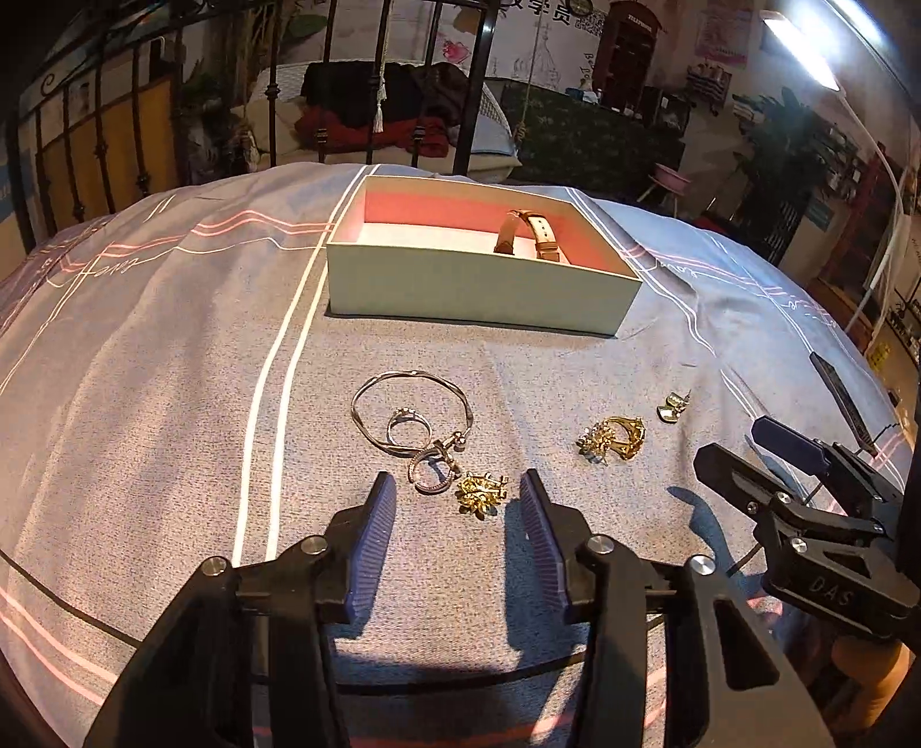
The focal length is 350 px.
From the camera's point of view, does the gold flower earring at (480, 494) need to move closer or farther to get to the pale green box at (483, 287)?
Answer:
farther
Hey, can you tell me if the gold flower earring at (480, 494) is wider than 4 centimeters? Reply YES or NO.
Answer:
NO
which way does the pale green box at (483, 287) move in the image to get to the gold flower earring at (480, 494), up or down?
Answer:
down
